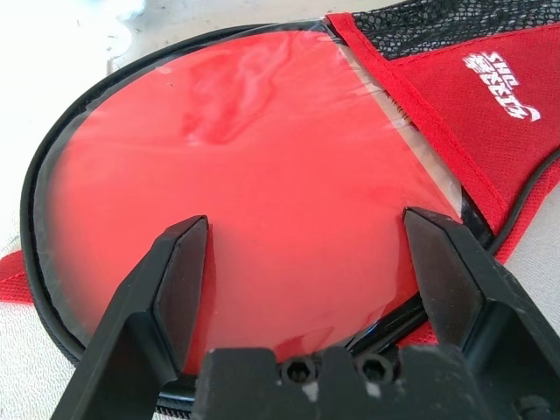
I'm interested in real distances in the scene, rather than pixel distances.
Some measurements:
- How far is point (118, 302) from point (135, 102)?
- Roughly 121 mm
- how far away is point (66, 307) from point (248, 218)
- Roughly 71 mm
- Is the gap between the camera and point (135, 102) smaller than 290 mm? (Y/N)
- Y
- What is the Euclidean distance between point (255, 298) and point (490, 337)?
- Roughly 70 mm
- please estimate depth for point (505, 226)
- Roughly 131 mm
